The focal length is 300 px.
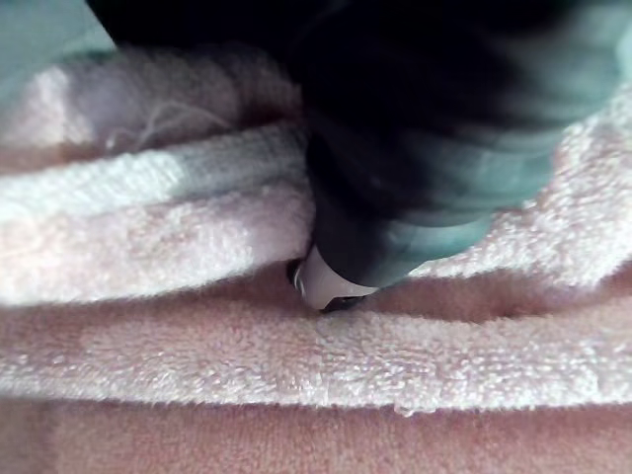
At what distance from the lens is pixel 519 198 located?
0.240 ft

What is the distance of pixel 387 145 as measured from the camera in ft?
0.220

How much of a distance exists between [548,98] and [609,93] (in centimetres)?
1.2

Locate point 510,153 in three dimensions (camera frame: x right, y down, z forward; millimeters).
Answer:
(40, -20, 63)

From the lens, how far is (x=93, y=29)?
100 mm

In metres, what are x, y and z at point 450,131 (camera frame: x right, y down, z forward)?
(0.026, -0.023, 0.060)

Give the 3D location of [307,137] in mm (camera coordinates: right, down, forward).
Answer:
(-5, -32, 87)

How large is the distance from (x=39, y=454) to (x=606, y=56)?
172 millimetres

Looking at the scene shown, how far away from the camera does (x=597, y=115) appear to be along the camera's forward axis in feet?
0.279

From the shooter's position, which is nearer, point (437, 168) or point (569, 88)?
point (569, 88)

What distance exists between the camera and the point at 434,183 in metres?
0.067

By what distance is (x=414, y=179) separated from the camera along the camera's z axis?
0.222 feet

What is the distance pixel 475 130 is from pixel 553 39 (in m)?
0.027

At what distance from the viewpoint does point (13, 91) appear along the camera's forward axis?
9.7cm

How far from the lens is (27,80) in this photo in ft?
0.325

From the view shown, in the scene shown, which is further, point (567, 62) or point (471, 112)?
point (471, 112)

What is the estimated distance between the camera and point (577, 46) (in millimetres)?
32

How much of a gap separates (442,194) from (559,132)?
0.083ft

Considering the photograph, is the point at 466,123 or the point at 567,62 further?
the point at 466,123

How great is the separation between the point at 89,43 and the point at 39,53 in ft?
0.064
